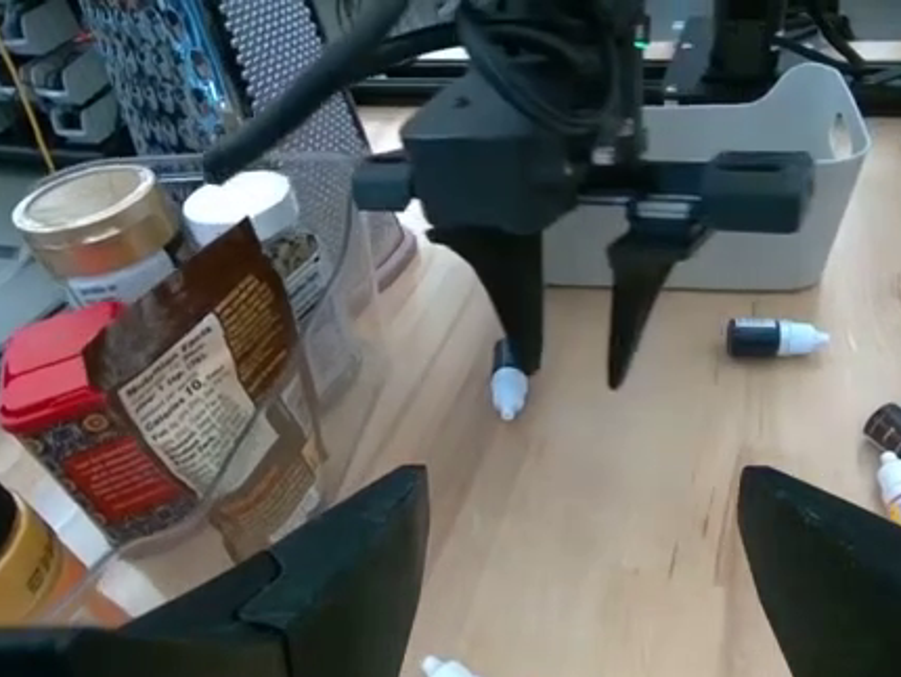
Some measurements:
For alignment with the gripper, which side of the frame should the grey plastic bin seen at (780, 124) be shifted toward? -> left
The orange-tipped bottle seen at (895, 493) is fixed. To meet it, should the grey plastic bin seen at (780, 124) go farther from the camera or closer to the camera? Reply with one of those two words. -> closer
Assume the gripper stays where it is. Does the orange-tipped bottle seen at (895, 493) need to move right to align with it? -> No.
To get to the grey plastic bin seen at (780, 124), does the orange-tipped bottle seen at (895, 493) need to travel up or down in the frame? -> up
